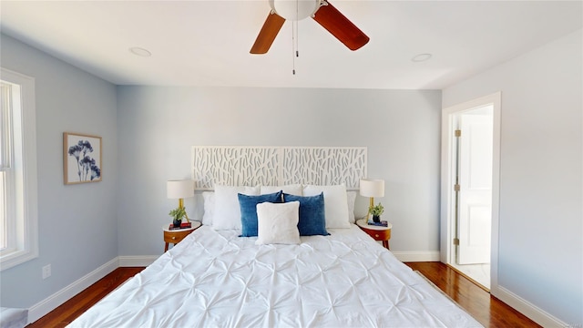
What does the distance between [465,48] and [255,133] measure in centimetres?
233

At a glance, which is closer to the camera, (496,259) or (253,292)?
(253,292)

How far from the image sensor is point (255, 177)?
298 centimetres

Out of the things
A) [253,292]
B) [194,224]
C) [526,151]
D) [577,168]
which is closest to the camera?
[253,292]

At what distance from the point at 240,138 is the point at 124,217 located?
1849 millimetres

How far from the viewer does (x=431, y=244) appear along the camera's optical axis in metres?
3.13

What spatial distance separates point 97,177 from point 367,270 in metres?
3.05

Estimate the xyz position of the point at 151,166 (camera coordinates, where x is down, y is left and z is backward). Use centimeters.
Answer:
(3, 186, -297)

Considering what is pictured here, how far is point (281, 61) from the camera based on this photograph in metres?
2.18

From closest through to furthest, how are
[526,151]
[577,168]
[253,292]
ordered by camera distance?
[253,292] → [577,168] → [526,151]

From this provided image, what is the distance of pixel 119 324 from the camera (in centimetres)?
104

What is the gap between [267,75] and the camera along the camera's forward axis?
2.55 m

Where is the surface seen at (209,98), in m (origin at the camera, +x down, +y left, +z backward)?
(-0.86, 1.09, -2.96)

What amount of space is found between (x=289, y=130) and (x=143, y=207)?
219 cm

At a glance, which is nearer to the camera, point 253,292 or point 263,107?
point 253,292

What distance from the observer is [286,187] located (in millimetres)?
2625

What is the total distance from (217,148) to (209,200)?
2.25 ft

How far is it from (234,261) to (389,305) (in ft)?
3.51

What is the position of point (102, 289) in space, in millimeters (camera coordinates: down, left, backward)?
(1383, 2088, -2475)

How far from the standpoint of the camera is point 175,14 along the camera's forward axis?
1.47 meters

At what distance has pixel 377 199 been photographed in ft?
10.1

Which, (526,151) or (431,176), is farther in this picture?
(431,176)

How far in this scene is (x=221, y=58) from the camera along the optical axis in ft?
6.97
